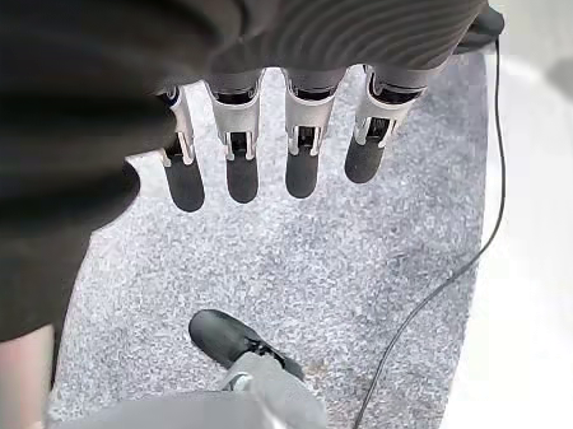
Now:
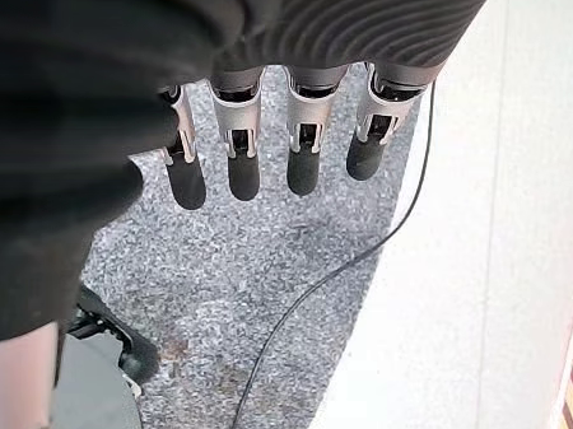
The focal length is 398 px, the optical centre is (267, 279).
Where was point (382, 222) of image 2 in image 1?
[472, 240]
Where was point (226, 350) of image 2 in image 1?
[354, 364]
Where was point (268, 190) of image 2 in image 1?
[366, 231]
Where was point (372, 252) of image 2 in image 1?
[468, 267]
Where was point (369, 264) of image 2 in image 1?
[468, 278]
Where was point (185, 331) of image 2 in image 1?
[319, 352]
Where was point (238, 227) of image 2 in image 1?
[347, 264]
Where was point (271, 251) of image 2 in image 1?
[377, 279]
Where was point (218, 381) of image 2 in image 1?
[353, 390]
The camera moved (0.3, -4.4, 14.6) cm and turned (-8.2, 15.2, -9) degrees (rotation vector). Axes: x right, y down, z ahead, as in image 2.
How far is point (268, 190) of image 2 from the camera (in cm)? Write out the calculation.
Match in image 1: (366, 231)
Lens distortion: small
With the camera's turn undone = (366, 231) rotated by (8.2, -15.2, 9) degrees = (270, 182)
Shift in y = 182 - 190 = -8 px, too small to triangulate
Estimated depth ≈ 56.3 cm
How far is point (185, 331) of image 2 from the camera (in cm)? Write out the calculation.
Match in image 1: (319, 352)
Lens distortion: small
With the camera's turn undone = (319, 352) rotated by (8.2, -15.2, 9) degrees = (206, 293)
Shift in y = 293 - 331 = -38 px
Pixels from centre = 293 - 279 = 14 px
Depth = (focal length * move down - pixels from centre * move ahead) / shift = (398 * (-4.4) - 14 * 14.6) / (-38) = (-1751.2 - 204.4) / (-38) = -1955.6 / (-38) = 51.5 cm
